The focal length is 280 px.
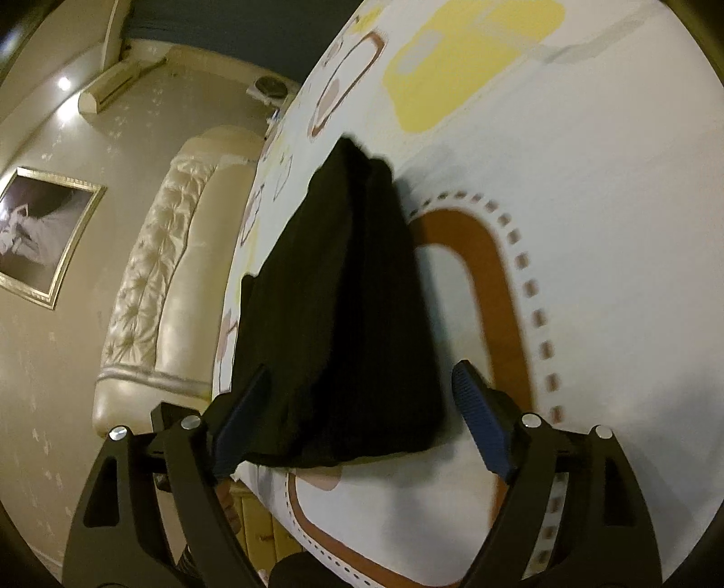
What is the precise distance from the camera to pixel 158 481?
8.34 inches

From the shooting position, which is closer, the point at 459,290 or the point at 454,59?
the point at 459,290

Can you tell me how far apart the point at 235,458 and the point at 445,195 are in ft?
0.517

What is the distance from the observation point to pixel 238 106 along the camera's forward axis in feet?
6.530

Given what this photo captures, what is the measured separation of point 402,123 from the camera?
0.201m

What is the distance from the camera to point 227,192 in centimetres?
129.7

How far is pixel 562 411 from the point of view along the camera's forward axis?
7.0 cm

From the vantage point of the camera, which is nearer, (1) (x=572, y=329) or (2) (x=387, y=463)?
(1) (x=572, y=329)

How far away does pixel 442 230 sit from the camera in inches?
5.55

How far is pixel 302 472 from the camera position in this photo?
209mm

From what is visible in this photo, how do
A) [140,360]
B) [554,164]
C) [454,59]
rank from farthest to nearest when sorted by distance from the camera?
[140,360] → [454,59] → [554,164]

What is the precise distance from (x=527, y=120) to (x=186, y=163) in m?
1.785

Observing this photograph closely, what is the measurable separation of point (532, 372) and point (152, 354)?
1210 mm

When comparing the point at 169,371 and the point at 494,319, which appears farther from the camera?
the point at 169,371

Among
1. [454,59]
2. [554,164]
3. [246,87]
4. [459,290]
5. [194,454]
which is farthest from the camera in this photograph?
[246,87]

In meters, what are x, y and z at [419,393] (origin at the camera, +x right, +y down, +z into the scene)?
(0.025, 0.043, 0.112)

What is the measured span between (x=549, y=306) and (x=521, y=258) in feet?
0.078

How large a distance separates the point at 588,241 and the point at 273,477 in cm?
35.8

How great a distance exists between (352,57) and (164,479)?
0.792m

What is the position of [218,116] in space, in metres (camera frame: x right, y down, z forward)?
(-1.245, -1.521, 1.834)

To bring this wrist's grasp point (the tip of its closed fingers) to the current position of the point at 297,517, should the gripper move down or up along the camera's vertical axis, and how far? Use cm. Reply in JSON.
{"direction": "down", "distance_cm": 18.0}

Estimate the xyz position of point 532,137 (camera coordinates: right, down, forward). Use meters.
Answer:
(0.080, -0.072, 0.098)

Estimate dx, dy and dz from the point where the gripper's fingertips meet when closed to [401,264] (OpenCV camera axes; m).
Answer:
(0.019, -0.051, 0.013)

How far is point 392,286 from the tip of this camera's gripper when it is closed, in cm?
4.2

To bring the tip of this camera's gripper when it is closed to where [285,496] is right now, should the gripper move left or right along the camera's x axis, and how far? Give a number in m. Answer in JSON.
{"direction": "left", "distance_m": 0.083}

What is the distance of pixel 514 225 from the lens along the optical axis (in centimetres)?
10.4

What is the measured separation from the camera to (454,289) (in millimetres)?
127
